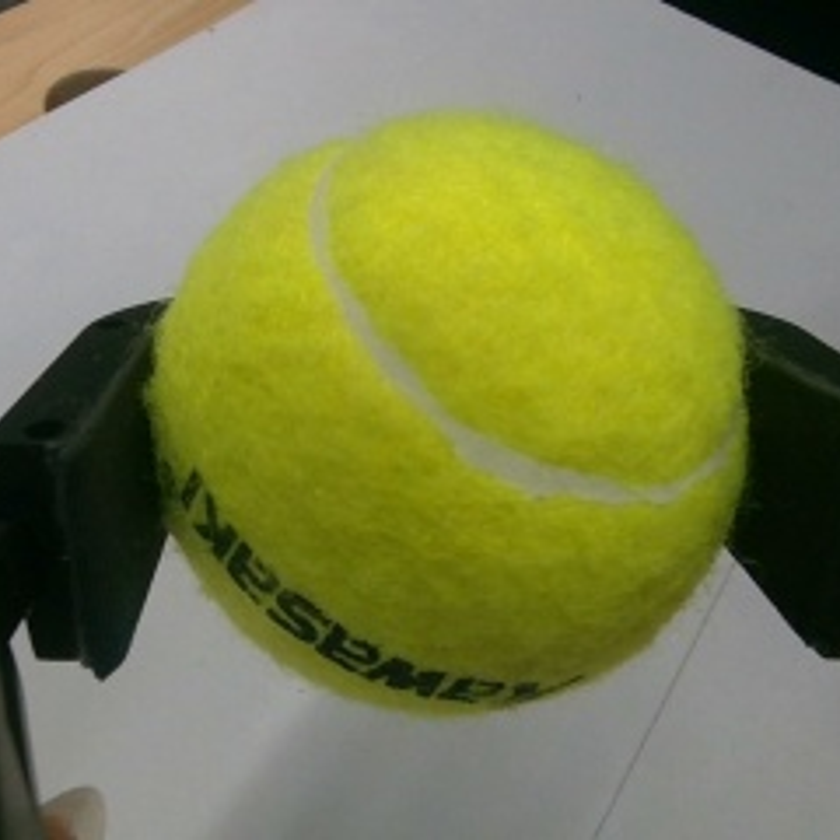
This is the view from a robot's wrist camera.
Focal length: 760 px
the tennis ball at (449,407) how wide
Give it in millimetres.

Close to 66 mm.

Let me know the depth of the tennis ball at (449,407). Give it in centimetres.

Looks like 6.9 cm.

